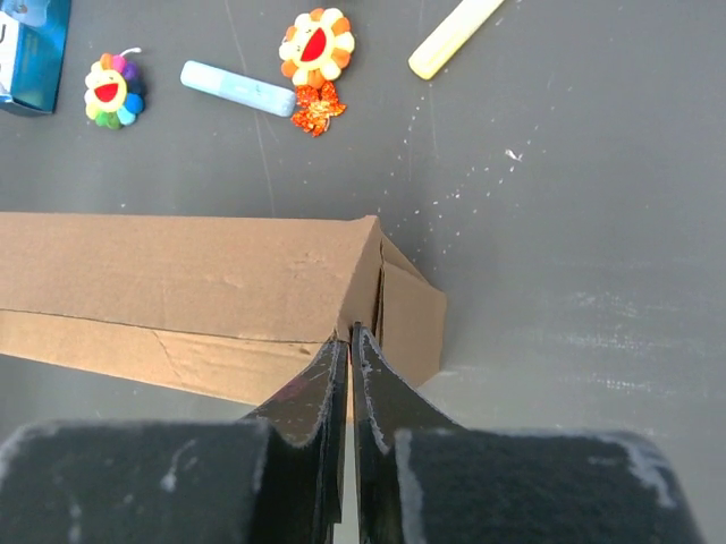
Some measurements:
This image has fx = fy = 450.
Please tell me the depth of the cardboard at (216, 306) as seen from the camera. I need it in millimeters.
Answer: 157 mm.
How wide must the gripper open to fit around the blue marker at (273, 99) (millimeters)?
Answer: 23 mm.
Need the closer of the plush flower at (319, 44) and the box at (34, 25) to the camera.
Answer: The plush flower.
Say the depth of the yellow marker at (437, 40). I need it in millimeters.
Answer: 340 mm.
